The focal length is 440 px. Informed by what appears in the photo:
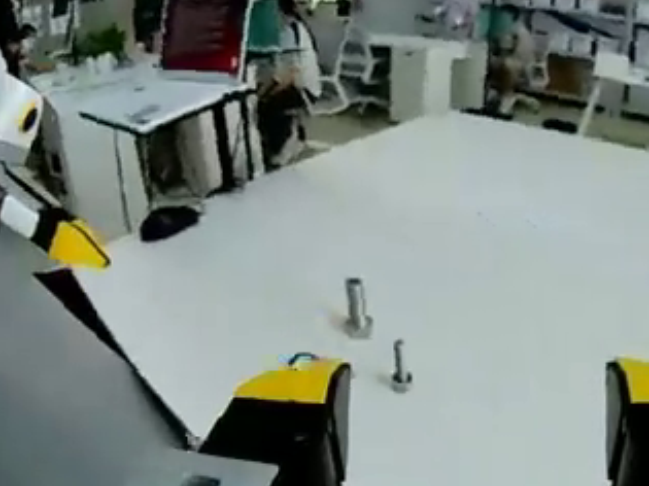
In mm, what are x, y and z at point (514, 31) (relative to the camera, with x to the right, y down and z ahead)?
(1755, -2042, 3551)

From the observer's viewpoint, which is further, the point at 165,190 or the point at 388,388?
the point at 165,190

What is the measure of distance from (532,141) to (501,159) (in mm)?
194

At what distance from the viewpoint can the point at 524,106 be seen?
13.970ft

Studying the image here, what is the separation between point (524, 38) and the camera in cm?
371.0

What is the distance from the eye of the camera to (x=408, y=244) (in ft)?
2.069

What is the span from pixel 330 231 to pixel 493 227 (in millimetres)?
256

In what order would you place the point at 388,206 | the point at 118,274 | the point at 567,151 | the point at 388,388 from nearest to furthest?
the point at 388,388, the point at 118,274, the point at 388,206, the point at 567,151

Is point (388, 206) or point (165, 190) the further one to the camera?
point (165, 190)

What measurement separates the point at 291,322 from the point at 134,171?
202.7 cm

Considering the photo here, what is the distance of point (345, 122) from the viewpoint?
3.918 m

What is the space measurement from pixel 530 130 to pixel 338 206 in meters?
0.707

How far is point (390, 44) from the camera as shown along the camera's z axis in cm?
366.3

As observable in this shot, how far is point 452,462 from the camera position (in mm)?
320

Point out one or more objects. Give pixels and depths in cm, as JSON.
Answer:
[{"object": "thick stud", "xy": [357, 305], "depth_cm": 45.5}, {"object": "thin stud", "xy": [398, 367], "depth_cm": 39.0}]

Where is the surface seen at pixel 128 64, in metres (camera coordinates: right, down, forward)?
(-1.526, -1.173, 2.793)

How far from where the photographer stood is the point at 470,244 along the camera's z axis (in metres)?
0.612

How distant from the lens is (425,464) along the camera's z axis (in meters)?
0.322
